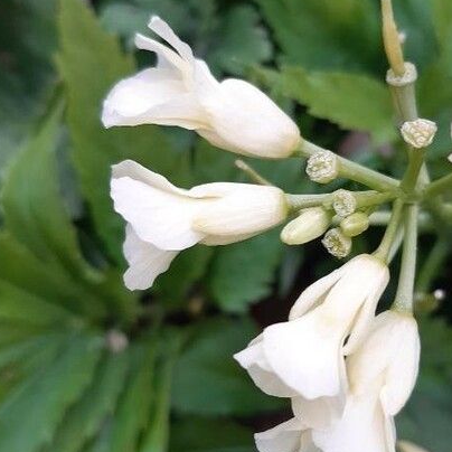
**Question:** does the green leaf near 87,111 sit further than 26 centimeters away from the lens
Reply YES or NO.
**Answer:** NO.

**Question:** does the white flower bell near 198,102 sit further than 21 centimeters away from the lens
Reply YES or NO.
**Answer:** NO.

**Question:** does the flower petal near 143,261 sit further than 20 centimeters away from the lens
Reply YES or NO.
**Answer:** NO.

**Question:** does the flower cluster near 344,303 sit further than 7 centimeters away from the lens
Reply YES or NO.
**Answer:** YES.

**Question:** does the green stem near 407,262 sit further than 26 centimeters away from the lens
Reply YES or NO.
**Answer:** NO.

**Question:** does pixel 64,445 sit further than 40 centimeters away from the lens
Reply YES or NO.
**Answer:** NO.

